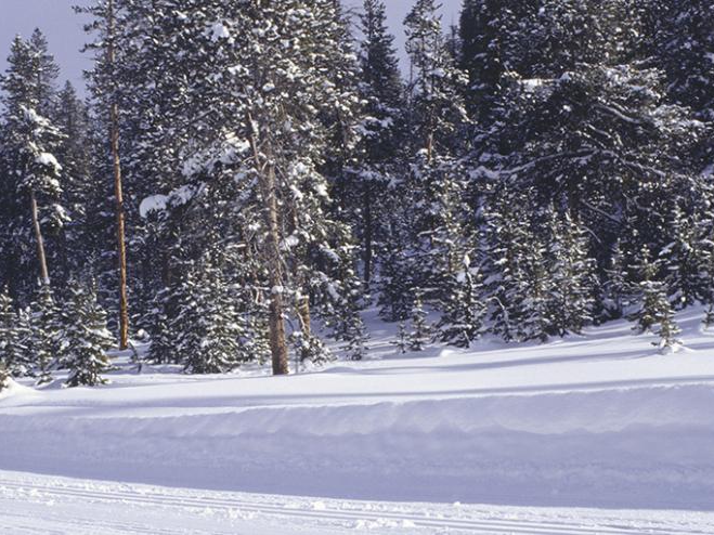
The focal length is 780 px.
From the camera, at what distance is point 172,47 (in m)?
18.2

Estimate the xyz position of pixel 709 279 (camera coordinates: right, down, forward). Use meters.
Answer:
(8.52, 0.30, 19.94)

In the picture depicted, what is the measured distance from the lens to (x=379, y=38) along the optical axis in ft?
133

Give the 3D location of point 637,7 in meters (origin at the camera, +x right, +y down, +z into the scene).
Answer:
(9.86, -9.27, 28.74)

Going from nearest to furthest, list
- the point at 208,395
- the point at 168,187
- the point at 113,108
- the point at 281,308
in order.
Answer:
the point at 208,395 → the point at 281,308 → the point at 168,187 → the point at 113,108

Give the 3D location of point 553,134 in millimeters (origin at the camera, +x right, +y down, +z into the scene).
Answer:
(5869, -4032, 24289)

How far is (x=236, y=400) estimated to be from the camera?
999cm

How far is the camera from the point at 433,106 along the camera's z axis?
105ft

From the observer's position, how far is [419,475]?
679cm

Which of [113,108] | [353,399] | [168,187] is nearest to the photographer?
[353,399]

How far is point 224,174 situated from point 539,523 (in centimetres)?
1314

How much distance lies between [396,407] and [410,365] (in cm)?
853

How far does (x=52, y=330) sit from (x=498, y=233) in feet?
42.3

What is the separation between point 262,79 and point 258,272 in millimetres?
4175

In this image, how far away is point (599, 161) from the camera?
23654 mm

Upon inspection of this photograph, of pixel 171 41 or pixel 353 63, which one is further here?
pixel 353 63

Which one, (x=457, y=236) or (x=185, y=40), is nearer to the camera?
(x=185, y=40)

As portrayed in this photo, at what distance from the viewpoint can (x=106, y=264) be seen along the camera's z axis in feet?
123

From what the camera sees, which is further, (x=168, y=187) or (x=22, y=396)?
(x=168, y=187)

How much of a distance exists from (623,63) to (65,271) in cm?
3052

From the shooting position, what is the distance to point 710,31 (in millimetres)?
29166

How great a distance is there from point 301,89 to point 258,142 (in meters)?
1.75

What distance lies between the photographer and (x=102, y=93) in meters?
30.6
